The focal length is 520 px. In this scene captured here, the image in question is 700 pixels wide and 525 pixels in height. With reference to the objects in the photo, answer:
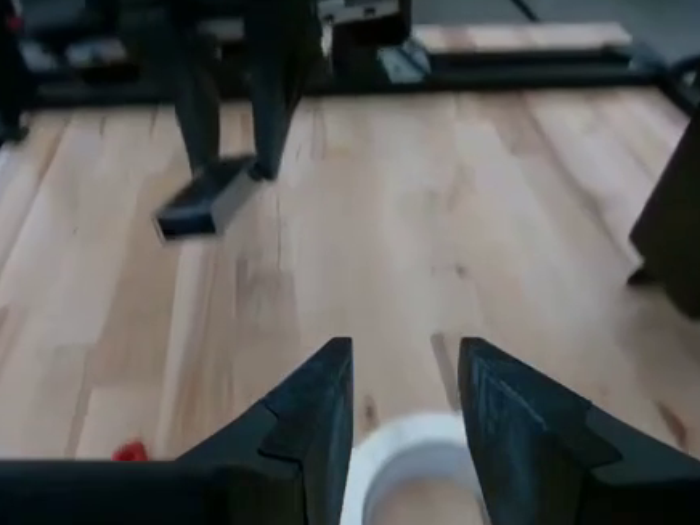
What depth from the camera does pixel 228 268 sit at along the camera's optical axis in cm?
39.9

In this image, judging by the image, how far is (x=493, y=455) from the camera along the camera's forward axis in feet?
0.273

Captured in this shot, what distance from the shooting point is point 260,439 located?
0.201ft

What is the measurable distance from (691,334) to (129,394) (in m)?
0.386

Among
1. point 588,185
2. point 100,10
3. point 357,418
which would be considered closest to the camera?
point 100,10

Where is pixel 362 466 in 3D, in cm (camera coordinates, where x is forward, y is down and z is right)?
(25.6, 10.2, 0.6)

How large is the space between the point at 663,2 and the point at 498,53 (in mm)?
3087

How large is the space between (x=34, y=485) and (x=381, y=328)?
33.4 cm

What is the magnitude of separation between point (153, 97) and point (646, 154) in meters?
0.519

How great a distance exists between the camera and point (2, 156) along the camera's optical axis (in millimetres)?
495

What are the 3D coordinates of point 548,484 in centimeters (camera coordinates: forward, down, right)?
(6.6, 2.8, 2.5)

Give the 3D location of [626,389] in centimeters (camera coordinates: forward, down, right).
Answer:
(33.3, 8.3, 18.1)

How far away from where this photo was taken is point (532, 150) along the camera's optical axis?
0.522 meters

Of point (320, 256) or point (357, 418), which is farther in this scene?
point (320, 256)

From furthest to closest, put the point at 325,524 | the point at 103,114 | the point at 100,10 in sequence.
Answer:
the point at 103,114 > the point at 100,10 > the point at 325,524

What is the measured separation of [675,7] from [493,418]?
3.673 metres

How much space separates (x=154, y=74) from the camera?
9.51 inches

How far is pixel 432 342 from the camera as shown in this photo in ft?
1.167

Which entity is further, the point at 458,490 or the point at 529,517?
the point at 458,490

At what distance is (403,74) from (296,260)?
296 millimetres

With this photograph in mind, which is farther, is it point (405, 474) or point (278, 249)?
point (278, 249)

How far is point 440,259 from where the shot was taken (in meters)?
0.411

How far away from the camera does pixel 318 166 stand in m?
0.495
